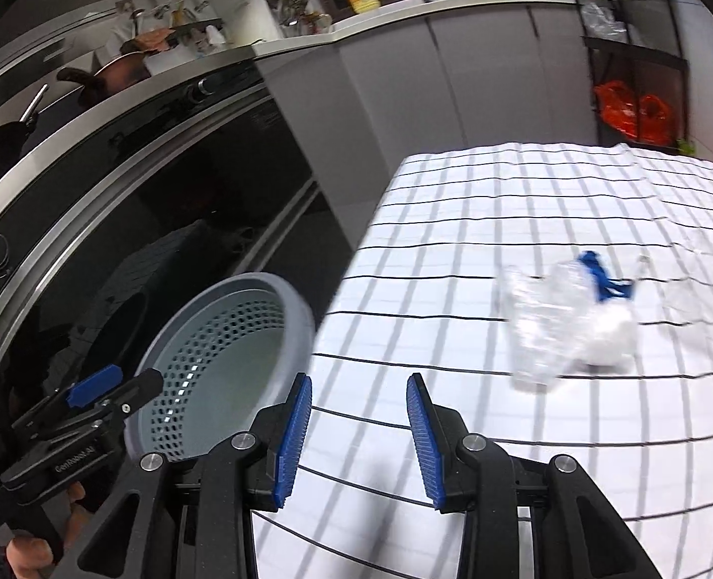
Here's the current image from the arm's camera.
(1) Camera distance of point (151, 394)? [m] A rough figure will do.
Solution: 0.16 metres
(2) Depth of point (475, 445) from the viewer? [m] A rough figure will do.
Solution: 0.07 metres
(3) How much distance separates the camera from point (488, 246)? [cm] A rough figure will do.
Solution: 28 centimetres
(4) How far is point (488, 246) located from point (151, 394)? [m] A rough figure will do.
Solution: 0.31 metres
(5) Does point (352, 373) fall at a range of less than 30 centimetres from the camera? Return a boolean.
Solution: true
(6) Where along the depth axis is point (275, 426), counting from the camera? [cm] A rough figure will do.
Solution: 8 centimetres
